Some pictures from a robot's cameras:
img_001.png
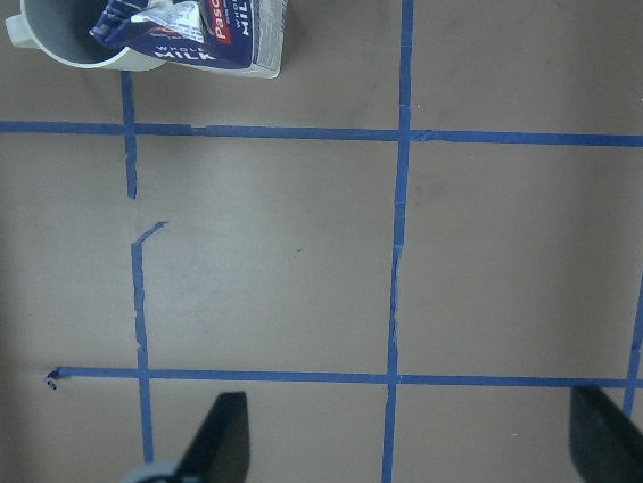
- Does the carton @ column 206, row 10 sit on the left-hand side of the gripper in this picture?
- yes
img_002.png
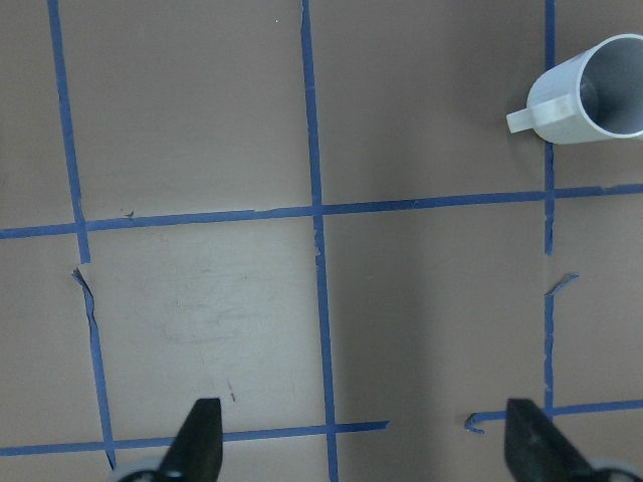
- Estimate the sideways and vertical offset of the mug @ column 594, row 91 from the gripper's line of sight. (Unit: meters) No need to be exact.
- right by 0.25 m and up by 0.17 m
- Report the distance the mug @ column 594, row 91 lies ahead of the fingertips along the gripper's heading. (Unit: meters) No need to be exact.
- ~0.31 m
